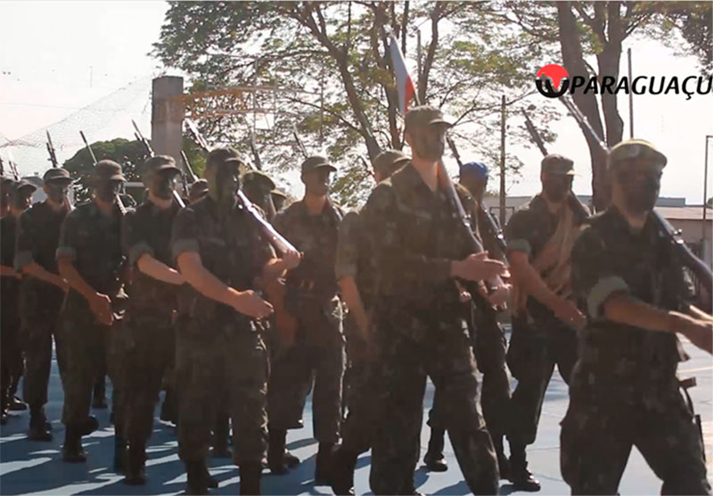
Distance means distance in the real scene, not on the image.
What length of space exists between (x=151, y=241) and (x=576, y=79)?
1063cm

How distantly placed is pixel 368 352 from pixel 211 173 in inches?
54.2

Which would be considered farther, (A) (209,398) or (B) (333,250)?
(B) (333,250)

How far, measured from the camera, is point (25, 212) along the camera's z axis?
8984mm

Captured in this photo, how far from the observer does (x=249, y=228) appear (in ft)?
20.9

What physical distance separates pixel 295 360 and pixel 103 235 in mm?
1453

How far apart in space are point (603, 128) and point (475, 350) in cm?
1181

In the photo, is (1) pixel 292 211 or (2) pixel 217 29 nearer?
(1) pixel 292 211

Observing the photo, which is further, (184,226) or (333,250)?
(333,250)

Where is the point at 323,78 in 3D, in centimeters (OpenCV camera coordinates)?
(-70, -362, 2694)

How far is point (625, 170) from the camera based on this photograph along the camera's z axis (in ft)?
15.5

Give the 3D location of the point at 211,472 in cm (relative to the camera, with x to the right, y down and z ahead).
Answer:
(-90, 139, 781)

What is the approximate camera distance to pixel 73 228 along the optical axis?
786 cm

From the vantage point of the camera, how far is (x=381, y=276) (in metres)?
5.59

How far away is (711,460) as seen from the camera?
8.07 meters

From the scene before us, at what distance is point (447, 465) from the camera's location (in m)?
8.04

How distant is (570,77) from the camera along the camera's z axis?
56.5 ft

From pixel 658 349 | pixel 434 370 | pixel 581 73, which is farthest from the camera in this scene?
pixel 581 73

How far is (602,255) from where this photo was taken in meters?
4.65

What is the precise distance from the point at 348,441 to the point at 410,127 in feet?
4.89

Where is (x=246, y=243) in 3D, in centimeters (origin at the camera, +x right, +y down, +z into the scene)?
(-55, -2, 631)

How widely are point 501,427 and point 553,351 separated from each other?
1.70ft

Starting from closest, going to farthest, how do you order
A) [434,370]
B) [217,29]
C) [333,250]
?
[434,370] → [333,250] → [217,29]
